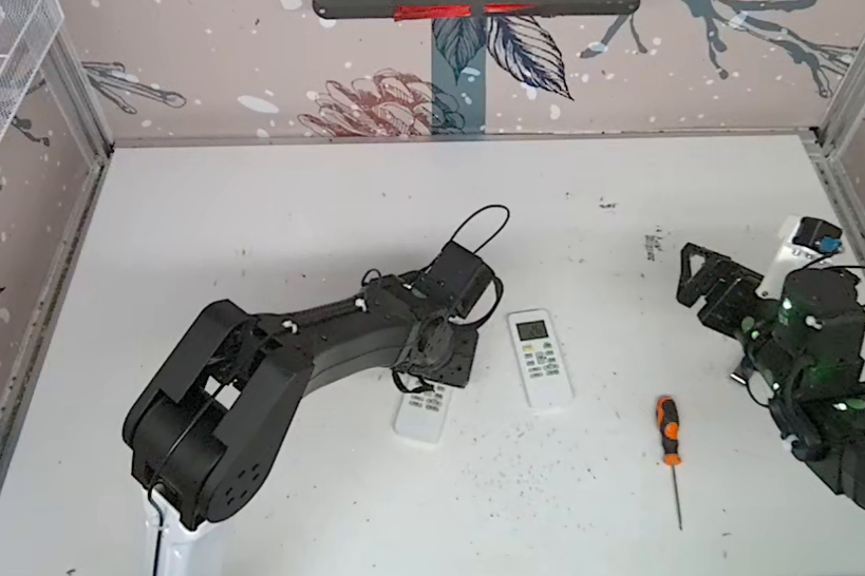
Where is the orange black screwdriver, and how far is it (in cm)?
(666, 415), 91.3 cm
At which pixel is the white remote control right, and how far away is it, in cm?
(546, 381), 94.9 cm
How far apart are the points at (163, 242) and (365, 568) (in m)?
0.55
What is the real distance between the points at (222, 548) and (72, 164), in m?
0.82
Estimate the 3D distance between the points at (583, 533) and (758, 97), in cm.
74.6
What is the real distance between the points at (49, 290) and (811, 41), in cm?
118.4
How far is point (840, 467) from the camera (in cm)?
60.4
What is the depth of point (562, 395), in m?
0.94
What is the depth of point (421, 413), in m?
0.93
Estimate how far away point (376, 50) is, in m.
1.16
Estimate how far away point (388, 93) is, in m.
1.23
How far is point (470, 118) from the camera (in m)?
1.26
